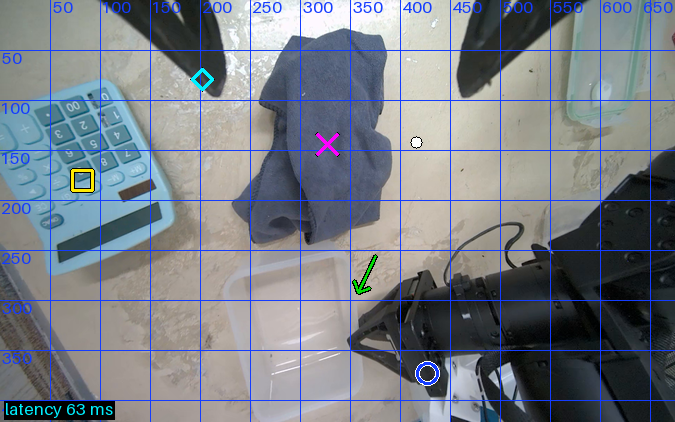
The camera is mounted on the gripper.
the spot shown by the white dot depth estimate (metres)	0.340
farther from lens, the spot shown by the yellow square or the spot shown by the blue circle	spot shown by the yellow square
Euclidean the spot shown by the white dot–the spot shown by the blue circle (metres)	0.263
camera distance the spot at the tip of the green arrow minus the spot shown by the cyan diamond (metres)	0.292
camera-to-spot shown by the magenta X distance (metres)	0.253
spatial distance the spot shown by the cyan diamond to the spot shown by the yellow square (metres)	0.263
